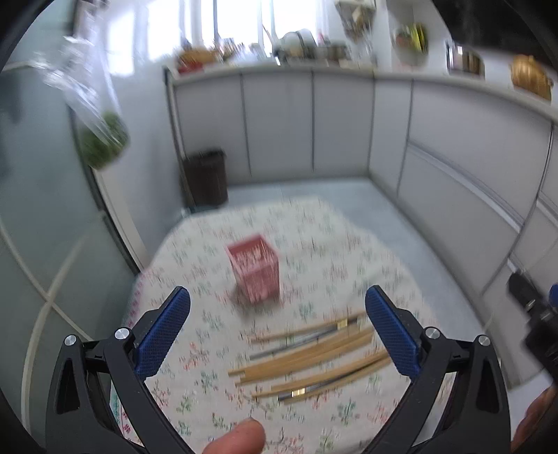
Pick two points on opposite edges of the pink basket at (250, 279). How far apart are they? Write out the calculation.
True size ≈ 12.2 cm
Edges: (246, 238), (266, 298)
Apparent size = √((266 - 246)² + (298 - 238)²) = 63 px
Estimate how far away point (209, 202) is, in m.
1.145
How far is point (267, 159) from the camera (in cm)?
129.1
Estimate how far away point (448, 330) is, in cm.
51.0
